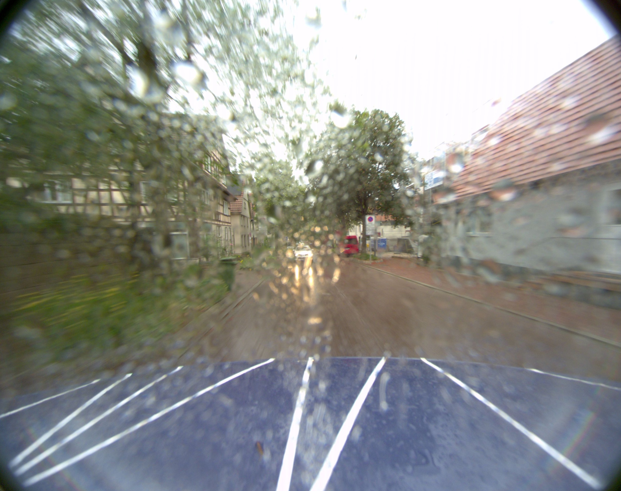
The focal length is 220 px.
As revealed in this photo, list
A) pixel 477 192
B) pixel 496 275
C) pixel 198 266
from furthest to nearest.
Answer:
pixel 198 266 > pixel 477 192 > pixel 496 275

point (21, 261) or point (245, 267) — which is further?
point (245, 267)

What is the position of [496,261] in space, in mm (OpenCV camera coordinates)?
(6400, 467, 7545)

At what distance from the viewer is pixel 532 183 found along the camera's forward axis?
6.21 meters

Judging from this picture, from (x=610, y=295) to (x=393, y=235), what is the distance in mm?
33919

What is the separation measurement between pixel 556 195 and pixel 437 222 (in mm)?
19445

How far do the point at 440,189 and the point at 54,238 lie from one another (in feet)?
96.3

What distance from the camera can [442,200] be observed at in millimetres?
10802

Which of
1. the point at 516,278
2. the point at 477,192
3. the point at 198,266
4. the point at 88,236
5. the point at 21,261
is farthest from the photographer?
the point at 198,266

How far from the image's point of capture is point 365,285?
8.36 metres

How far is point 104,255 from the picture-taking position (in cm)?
591

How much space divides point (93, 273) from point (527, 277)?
1206cm

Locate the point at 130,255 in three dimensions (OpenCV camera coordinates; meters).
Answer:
(-5.42, 0.22, 6.53)

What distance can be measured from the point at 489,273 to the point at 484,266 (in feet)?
1.19

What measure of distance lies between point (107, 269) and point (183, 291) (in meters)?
2.31

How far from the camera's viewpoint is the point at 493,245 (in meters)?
7.68

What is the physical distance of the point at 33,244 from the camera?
4.44 m

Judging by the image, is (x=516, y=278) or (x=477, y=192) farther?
(x=477, y=192)

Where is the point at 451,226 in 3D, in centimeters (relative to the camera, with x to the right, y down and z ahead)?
(644, -101, 1008)

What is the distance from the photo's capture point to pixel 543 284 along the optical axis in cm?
535

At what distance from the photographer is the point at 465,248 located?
9110 mm

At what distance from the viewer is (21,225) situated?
4.39 meters

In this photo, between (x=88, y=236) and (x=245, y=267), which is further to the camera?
(x=245, y=267)
